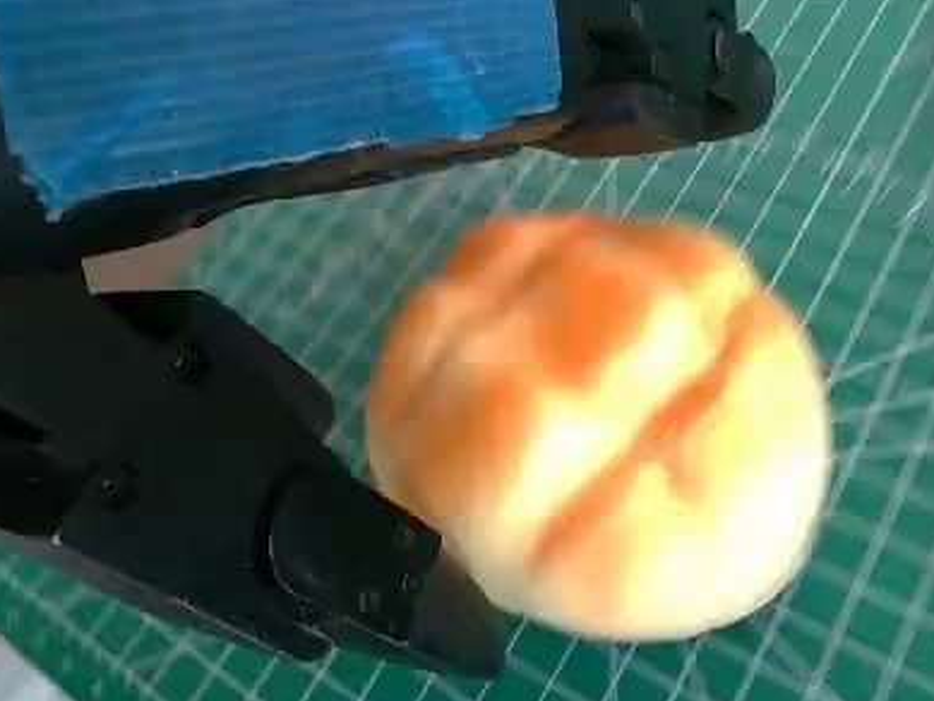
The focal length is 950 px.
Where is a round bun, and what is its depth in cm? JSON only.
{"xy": [596, 406], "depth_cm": 14.1}
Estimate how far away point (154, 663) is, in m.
0.178
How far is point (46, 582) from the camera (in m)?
0.193
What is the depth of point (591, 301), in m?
0.149
